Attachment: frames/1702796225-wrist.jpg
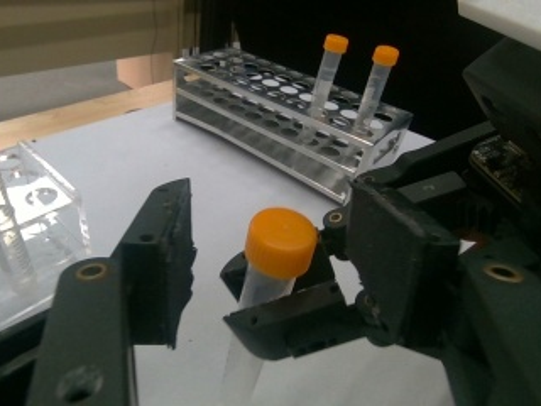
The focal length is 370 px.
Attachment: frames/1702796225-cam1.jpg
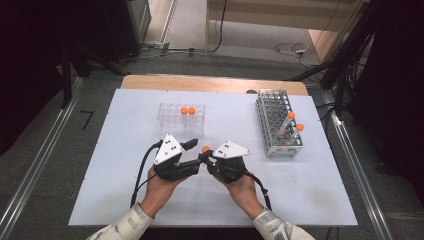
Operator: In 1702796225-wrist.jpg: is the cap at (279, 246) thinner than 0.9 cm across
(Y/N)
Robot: N
